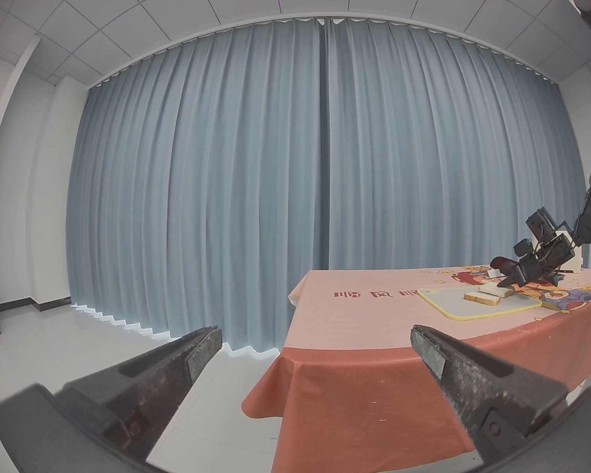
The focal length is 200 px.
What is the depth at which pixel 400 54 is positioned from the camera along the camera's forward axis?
117.8cm

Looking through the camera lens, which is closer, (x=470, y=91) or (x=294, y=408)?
(x=294, y=408)

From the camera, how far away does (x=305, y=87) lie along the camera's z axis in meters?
1.27

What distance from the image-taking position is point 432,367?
2.78 inches

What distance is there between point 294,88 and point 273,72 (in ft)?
0.82

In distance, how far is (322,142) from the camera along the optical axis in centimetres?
127.6

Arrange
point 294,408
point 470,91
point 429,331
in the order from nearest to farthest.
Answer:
point 429,331, point 294,408, point 470,91

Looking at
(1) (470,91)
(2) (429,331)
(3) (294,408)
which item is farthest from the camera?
(1) (470,91)

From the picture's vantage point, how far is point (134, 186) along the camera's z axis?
146.6cm

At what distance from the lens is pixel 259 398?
9.14 inches

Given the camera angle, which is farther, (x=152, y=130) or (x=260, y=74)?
(x=152, y=130)

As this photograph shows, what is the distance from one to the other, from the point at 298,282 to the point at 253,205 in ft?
1.95

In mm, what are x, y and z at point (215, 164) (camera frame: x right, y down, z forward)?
(-594, -522, 1386)

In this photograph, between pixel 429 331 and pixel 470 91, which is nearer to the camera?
pixel 429 331

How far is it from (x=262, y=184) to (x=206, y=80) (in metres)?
1.13

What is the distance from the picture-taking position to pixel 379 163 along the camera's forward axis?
4.055 feet

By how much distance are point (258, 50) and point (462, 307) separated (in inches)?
82.15

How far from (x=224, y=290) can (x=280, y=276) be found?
433mm

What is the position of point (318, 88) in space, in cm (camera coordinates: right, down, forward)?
(15.5, -107.1, 124.5)

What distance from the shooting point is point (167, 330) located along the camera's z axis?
1.49 meters

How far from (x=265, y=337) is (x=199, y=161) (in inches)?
54.16

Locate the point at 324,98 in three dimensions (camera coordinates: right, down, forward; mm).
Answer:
(199, -997, 1267)

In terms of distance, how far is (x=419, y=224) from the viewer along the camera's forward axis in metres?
1.20
